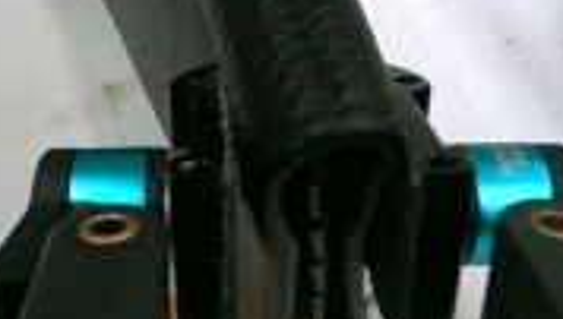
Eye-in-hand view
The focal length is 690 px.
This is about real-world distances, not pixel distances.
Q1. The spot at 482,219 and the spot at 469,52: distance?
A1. My estimate is 13.8 cm.

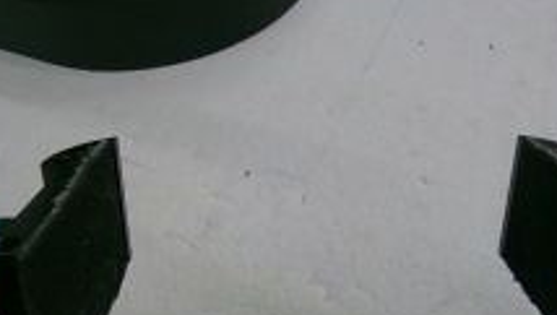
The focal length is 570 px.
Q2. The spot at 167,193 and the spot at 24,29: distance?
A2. My estimate is 9.7 cm.

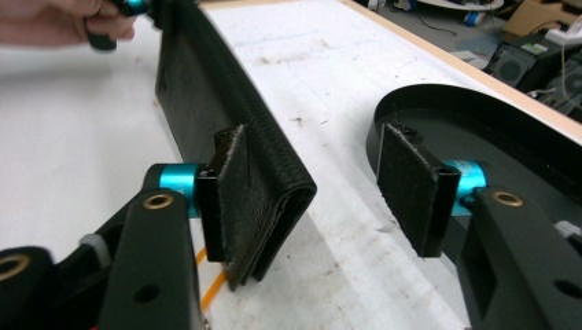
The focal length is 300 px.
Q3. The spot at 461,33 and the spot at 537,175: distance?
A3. My estimate is 244.3 cm.

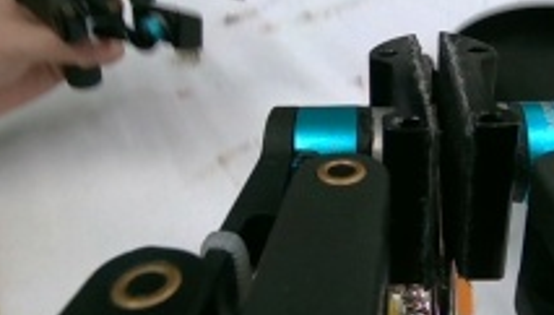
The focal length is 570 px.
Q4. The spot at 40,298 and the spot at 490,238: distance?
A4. My estimate is 30.1 cm.

